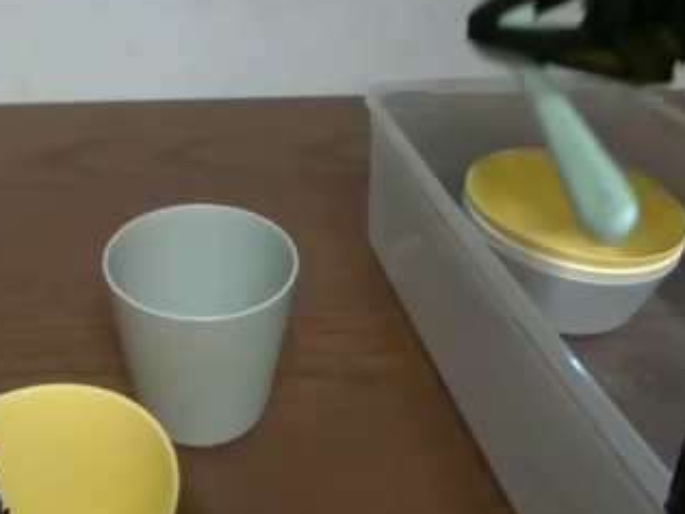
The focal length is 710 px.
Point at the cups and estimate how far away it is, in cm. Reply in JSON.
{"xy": [198, 319], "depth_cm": 25.2}
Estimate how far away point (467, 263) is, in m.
0.279
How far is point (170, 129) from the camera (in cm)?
55.8
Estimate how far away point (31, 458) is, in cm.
22.4
